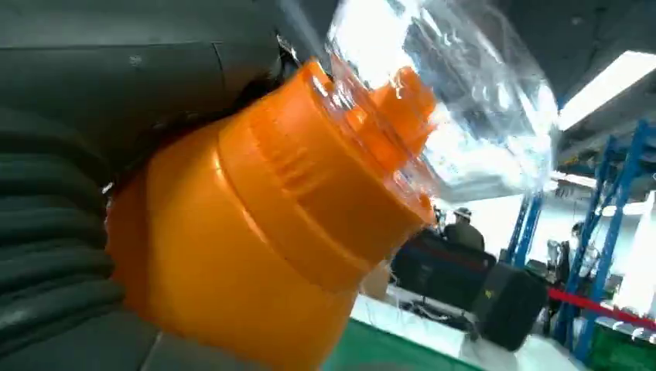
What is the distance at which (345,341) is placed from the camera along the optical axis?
65.5cm
